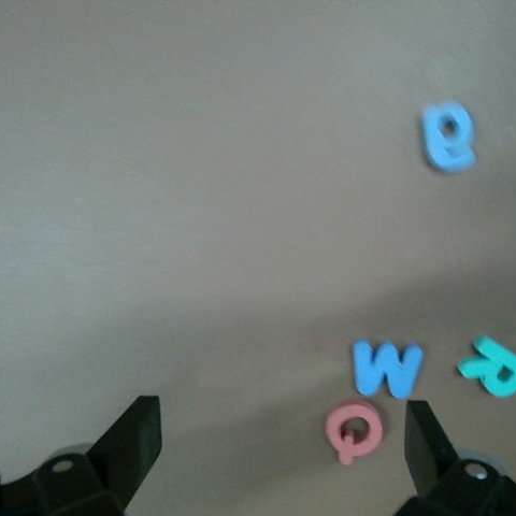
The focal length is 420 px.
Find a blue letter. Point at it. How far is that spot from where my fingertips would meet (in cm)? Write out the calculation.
Where the fingertips would meet: at (283, 420), depth ≈ 16.4 cm
Blue letter: at (372, 368), depth ≈ 23.6 cm
Forward = object depth - fingertip depth = 23.6 - 16.4 = 7.2 cm
Right of the fingertips ≈ 4.6 cm
Down from the fingertips ≈ -0.2 cm
Total distance = √(forward² + right² + down²) = √(7.2² + 4.6² + (-0.2)²) = 8.5 cm
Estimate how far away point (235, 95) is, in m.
0.226
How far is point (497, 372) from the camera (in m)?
0.233
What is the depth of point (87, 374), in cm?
25.3
